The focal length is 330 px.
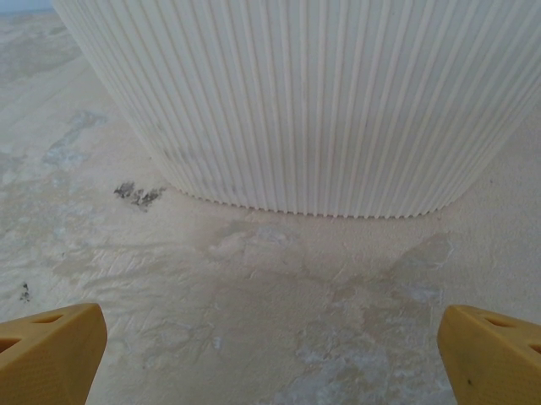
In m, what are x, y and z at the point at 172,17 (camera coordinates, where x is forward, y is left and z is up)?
(0.091, 0.026, 0.051)

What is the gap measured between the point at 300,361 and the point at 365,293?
0.042 m

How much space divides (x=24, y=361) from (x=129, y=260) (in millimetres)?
108

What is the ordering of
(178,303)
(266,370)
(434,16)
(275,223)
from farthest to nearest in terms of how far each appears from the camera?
(275,223)
(178,303)
(266,370)
(434,16)

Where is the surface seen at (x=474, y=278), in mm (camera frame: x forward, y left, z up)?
(151, -94, -36)

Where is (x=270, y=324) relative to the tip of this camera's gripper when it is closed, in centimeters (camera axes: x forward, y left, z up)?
(5.3, 0.0, -2.1)

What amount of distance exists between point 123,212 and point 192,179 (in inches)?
2.11

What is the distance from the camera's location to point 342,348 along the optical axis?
0.138 m

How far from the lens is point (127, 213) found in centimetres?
19.1

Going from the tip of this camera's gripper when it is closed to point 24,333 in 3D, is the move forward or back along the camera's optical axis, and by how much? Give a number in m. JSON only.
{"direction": "back", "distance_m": 0.021}

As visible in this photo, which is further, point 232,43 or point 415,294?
point 415,294

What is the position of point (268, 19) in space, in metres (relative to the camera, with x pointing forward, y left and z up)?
(0.086, 0.000, 0.047)

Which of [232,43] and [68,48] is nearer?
[232,43]

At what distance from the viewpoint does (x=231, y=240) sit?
0.174 meters

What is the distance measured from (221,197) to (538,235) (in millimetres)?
159

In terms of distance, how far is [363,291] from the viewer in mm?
152

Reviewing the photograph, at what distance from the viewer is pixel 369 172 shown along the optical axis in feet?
0.454

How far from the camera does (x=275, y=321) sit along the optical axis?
0.482ft

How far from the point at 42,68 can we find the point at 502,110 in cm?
35.0

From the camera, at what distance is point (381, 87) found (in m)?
0.101

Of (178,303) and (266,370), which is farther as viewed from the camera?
(178,303)

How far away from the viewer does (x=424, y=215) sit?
17.3cm

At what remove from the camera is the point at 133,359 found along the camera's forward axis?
0.467ft

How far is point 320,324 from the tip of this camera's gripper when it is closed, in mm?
59

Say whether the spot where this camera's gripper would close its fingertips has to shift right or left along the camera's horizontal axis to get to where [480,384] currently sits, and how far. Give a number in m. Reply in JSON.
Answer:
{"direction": "right", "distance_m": 0.049}

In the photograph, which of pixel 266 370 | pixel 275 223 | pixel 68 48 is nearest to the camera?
pixel 266 370

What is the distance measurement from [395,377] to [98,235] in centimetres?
16.1
